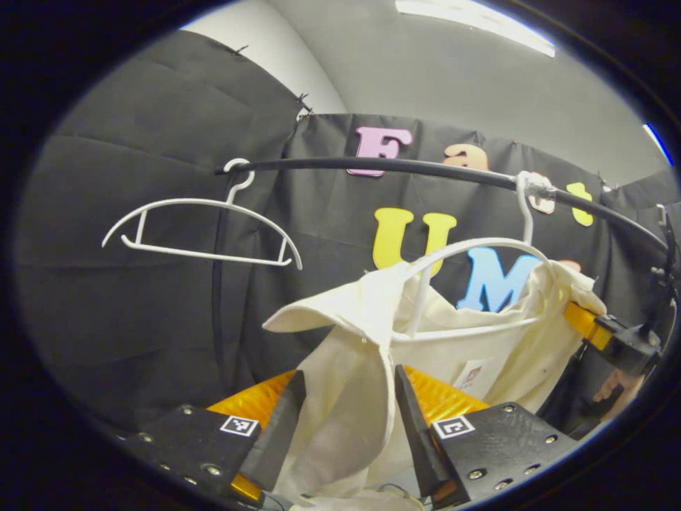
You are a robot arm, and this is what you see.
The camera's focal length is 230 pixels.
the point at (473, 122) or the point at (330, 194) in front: the point at (330, 194)
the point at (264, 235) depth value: 1.12 metres
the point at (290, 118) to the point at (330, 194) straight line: 0.73 metres
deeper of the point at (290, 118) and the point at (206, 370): the point at (290, 118)
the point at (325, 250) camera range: 1.06 metres
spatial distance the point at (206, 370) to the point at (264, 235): 0.85 metres
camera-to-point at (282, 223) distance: 1.15 metres
